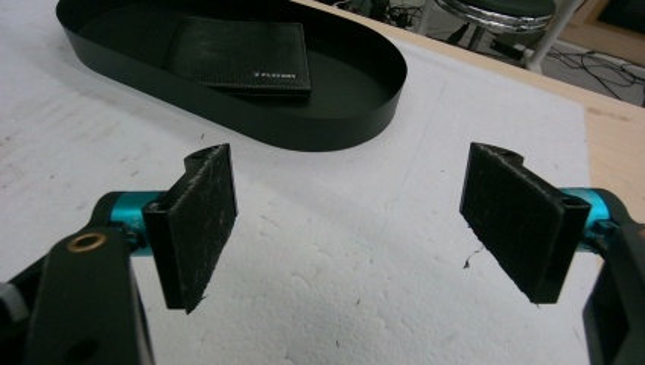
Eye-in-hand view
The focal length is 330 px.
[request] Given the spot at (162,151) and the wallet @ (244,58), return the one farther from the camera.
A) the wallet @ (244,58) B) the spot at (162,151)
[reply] A) the wallet @ (244,58)
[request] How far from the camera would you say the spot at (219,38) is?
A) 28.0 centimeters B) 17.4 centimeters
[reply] A) 28.0 centimeters
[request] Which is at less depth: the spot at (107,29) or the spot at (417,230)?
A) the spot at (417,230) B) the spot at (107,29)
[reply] A) the spot at (417,230)
